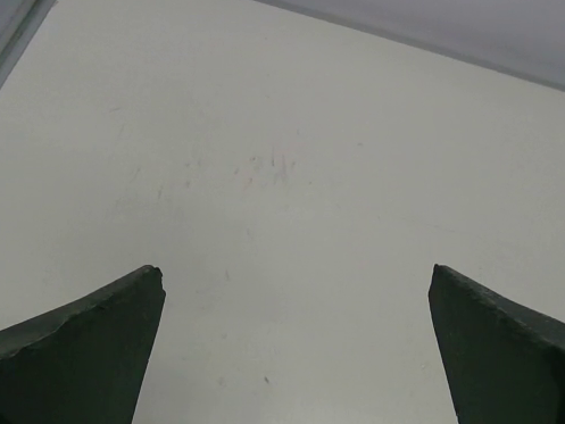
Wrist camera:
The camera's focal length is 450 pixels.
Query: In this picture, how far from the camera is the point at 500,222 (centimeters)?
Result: 46.1 centimeters
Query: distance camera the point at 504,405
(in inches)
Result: 3.6 inches
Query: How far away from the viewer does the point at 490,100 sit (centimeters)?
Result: 54.6 centimeters
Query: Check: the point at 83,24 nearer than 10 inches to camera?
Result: no
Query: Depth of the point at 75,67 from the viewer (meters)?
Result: 0.450 meters
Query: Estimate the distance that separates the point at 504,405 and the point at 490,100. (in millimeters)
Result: 532 millimeters
